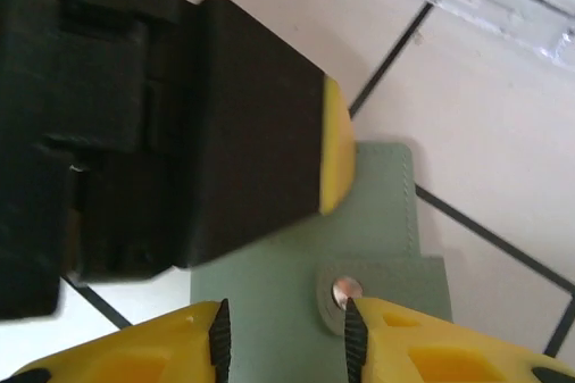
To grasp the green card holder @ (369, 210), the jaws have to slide right.
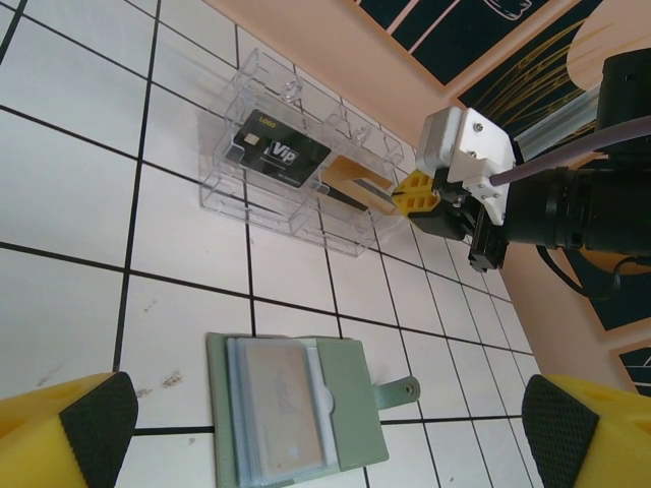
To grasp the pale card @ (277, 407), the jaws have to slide left.
